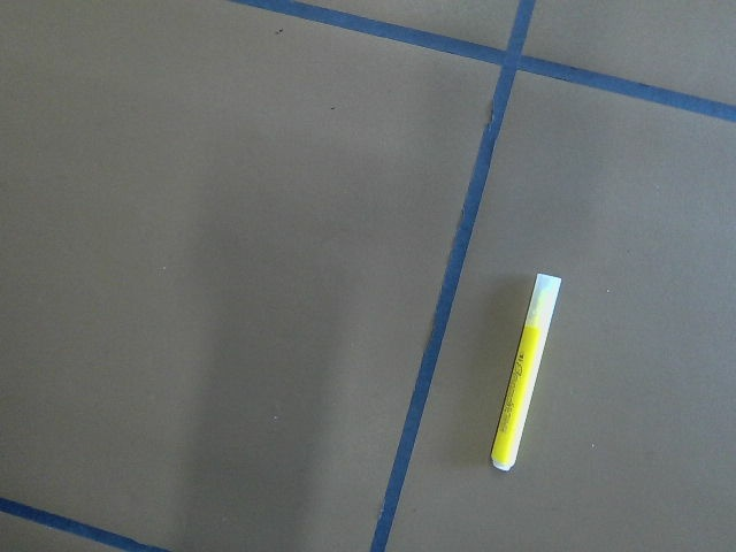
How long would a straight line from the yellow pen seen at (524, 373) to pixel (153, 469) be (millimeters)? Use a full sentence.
The real-world distance between the yellow pen seen at (524, 373) and pixel (153, 469) is approximately 269 mm.
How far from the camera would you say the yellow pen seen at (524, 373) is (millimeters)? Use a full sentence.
The yellow pen seen at (524, 373) is at a depth of 352 mm.
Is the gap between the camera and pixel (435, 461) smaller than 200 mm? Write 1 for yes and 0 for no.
0
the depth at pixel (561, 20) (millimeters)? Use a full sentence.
The range from the camera to pixel (561, 20) is 356 mm.
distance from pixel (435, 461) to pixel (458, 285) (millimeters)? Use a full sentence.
Between pixel (435, 461) and pixel (458, 285), the distance is 122 mm.
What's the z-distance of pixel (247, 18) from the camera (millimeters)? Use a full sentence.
From where the picture was taken, pixel (247, 18) is about 369 mm away.
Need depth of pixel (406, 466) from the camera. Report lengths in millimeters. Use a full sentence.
Pixel (406, 466) lies at roughly 367 mm from the camera.
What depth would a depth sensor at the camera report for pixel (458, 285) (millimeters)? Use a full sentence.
Pixel (458, 285) has a depth from the camera of 363 mm.
